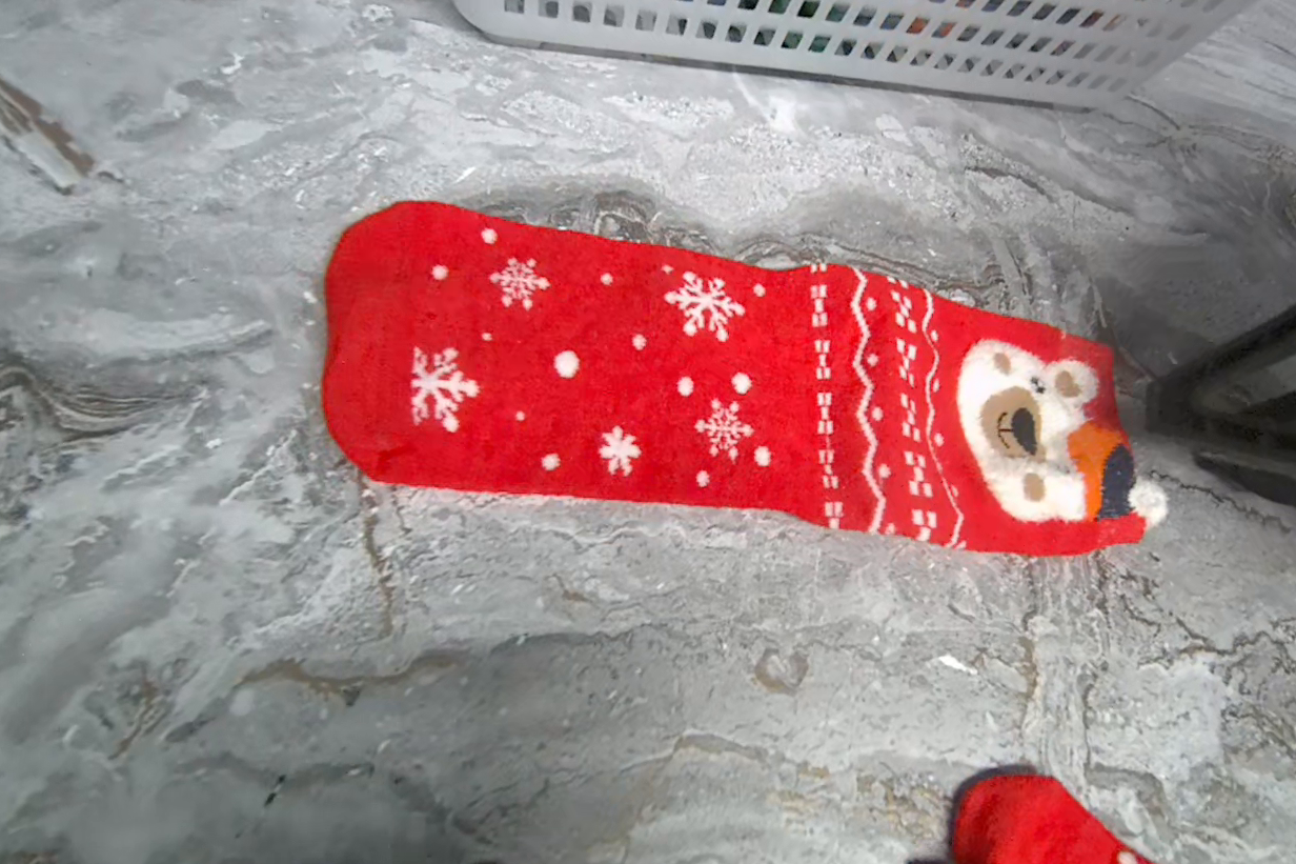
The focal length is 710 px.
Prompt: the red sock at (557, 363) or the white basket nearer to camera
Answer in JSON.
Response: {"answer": "red sock"}

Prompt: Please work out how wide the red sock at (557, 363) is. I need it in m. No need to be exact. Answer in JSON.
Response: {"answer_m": 0.08}

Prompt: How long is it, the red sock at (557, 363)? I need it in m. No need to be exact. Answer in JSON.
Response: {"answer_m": 0.25}

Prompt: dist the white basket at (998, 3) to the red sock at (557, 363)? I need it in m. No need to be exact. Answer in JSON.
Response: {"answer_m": 0.19}

